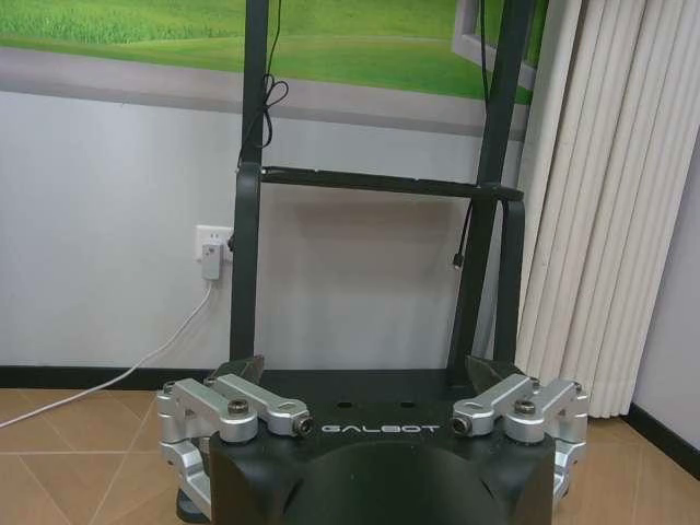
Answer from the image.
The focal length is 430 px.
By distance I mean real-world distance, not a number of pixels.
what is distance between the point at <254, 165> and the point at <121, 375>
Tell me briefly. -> About 62.8 centimeters, straight-line.
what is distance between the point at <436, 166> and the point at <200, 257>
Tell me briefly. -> About 59.9 centimeters, straight-line.
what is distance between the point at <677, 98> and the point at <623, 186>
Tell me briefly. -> About 20.5 centimeters, straight-line.
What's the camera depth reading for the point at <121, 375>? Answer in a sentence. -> I'd estimate 102.4 centimeters.
